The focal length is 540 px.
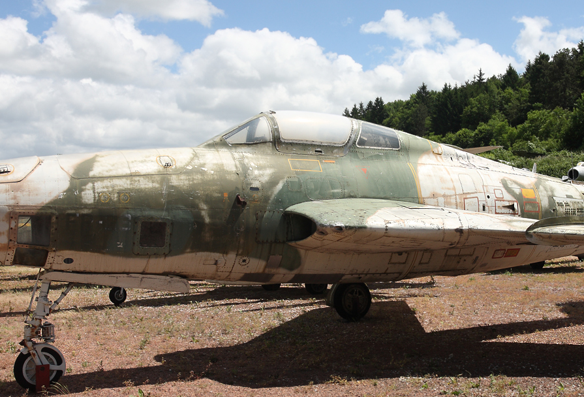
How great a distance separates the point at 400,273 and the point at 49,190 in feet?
17.6

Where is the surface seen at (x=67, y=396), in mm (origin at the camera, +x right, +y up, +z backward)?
(-2854, -2545, -7259)

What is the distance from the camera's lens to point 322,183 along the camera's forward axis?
8436 millimetres

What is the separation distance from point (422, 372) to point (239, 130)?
457 cm

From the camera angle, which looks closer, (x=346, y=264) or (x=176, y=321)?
(x=346, y=264)

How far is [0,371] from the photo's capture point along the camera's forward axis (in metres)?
8.75

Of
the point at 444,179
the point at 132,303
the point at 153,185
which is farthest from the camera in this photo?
the point at 132,303

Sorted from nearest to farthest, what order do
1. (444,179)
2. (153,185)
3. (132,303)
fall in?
(153,185) → (444,179) → (132,303)

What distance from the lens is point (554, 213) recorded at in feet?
32.4

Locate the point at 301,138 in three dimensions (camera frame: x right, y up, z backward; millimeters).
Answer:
(177, 951, -8735)

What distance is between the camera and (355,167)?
28.8 feet

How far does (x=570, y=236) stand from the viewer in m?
7.45

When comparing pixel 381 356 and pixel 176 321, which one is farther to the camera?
pixel 176 321

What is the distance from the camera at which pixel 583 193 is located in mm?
10431

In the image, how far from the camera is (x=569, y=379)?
6904mm

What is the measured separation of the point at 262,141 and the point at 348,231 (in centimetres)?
219

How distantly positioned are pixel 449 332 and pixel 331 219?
4.47 m

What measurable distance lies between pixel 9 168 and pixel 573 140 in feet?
241

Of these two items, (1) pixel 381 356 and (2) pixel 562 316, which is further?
(2) pixel 562 316

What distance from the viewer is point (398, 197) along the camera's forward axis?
876 centimetres

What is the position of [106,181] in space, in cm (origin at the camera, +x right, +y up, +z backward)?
(-239, 21, -746)

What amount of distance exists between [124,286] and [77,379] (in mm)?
1708

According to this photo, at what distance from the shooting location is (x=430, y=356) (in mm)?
8571
